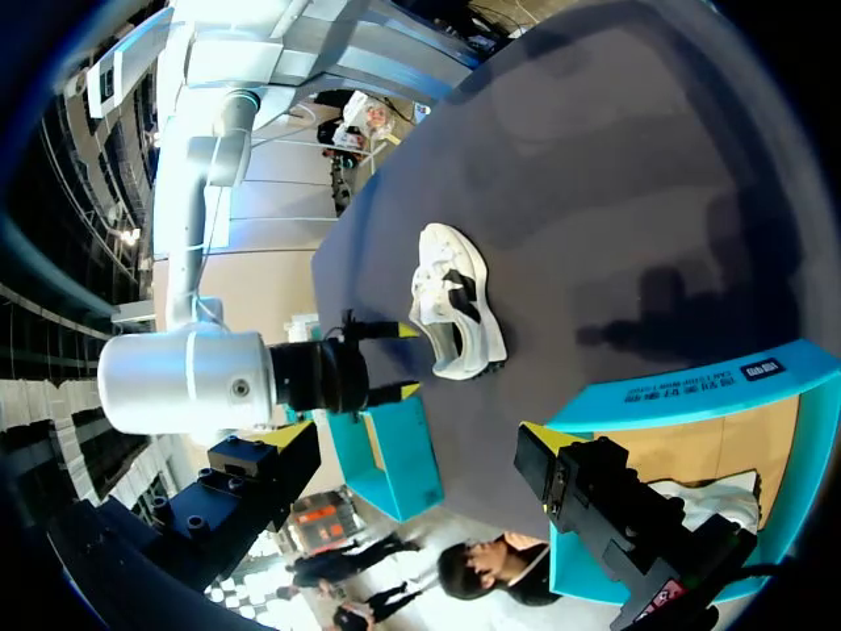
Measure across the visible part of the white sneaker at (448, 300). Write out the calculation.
Real size ≈ 13.1 cm
Opposite edges: (410, 310), (486, 292)
Apparent size = sqrt((486 - 410)^2 + (310 - 292)^2) = 78 px
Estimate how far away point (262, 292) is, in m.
2.047
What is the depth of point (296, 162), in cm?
237.3
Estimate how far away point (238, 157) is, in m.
0.433
